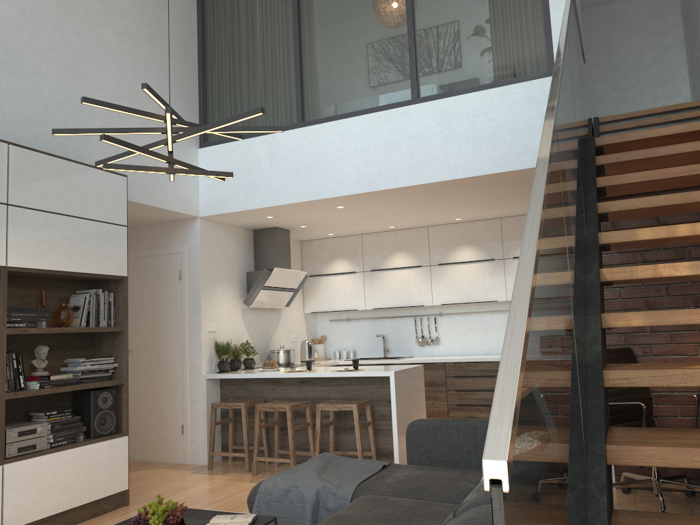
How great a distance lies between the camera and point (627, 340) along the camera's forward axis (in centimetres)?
435

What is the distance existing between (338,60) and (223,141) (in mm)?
1395

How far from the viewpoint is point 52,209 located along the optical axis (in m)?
4.08

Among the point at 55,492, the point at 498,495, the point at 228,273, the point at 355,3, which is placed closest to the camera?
the point at 498,495

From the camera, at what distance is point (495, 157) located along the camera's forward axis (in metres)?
4.86

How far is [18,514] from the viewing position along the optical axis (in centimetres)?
366

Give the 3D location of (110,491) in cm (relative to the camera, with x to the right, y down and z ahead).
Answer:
(-170, 162, 431)

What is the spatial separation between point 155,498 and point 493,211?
14.0 feet

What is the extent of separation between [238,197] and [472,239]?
275 centimetres

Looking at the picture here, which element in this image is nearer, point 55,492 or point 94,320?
point 55,492

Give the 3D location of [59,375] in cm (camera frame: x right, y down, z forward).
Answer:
(-195, 76, 408)

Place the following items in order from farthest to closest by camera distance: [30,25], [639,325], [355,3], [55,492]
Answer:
[355,3] → [30,25] → [55,492] → [639,325]

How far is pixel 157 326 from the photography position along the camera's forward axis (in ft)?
20.2

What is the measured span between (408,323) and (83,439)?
4251mm

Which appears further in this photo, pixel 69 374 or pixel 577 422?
pixel 69 374

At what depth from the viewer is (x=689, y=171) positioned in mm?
2908

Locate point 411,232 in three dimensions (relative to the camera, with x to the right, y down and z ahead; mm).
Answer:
(746, -358, 7305)

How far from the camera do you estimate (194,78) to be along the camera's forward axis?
243 inches

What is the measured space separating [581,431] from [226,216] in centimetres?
501

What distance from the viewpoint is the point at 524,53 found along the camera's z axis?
4879 mm

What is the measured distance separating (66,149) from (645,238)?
408 centimetres

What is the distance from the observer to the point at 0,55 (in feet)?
13.8

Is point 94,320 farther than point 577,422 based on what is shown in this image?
Yes
